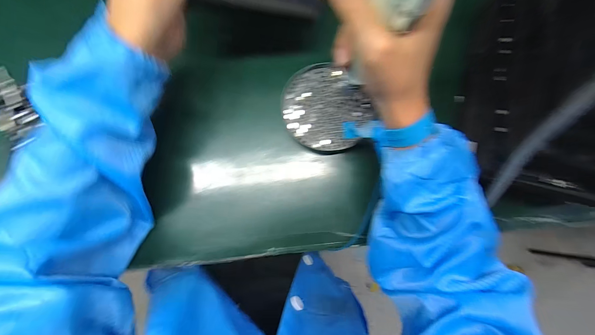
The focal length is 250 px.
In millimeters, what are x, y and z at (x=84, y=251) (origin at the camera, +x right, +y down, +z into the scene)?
(-203, 80, 239)

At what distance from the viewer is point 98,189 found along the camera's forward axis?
226 mm

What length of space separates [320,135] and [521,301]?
0.27 meters

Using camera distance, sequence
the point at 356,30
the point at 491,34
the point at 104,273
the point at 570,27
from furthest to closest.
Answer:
the point at 491,34 > the point at 104,273 > the point at 570,27 > the point at 356,30

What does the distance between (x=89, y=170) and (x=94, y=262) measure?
0.11 metres

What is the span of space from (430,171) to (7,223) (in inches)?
13.63

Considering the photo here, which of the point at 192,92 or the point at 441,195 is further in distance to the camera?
the point at 192,92

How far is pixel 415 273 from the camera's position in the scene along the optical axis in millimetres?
266

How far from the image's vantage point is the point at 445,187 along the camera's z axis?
0.24 m

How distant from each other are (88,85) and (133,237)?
0.575 feet

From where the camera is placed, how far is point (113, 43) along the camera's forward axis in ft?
0.62

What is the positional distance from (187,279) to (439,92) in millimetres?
439

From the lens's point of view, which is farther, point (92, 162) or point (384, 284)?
point (384, 284)

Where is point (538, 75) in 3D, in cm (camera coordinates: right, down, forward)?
(23.8, -9.1, 24.7)

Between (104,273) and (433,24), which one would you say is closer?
(433,24)

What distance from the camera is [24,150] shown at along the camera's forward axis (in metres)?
0.20

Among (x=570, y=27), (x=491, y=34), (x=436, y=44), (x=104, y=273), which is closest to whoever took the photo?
(x=436, y=44)

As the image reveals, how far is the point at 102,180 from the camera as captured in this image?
22.5 centimetres

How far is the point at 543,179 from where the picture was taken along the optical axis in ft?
0.88

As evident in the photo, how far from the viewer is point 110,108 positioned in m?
0.20

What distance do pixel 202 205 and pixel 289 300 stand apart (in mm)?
176

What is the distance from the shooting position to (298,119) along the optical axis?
1.068 ft

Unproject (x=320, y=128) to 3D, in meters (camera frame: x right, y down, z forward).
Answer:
(0.030, -0.050, 0.326)
